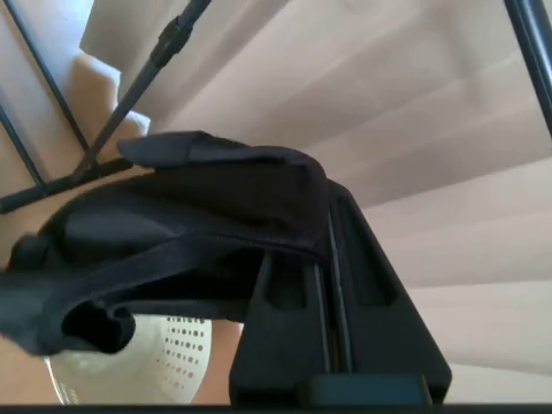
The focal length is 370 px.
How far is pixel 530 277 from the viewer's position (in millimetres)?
581

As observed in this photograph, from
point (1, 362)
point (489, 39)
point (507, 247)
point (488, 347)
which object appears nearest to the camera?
point (489, 39)

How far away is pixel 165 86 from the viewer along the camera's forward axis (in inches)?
46.05

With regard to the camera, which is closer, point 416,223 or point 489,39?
point 489,39

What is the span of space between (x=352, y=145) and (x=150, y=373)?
2.470 ft

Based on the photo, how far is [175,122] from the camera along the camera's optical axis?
109.9cm

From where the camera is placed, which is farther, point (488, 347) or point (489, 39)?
point (488, 347)

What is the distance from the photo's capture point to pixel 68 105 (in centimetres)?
119.1

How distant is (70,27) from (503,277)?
1.419 metres

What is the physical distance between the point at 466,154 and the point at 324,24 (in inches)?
12.74

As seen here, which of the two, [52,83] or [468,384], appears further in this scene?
[52,83]

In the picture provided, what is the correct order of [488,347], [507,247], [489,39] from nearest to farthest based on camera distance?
1. [489,39]
2. [507,247]
3. [488,347]

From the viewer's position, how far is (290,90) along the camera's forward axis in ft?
2.578

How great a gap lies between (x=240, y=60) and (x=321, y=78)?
191 millimetres

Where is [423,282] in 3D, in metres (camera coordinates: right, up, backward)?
(0.303, -0.154, -0.751)

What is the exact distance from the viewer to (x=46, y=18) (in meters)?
1.196

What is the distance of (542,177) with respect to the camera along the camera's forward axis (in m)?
0.496

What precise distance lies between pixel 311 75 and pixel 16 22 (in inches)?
39.26

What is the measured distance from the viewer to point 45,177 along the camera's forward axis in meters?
1.119

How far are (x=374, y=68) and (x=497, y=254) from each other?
14.68 inches

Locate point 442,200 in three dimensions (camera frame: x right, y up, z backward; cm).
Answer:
(28.4, 1.1, -62.5)

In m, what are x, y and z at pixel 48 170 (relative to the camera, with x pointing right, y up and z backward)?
(-0.678, 0.108, -1.128)

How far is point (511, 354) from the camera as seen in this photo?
687 mm
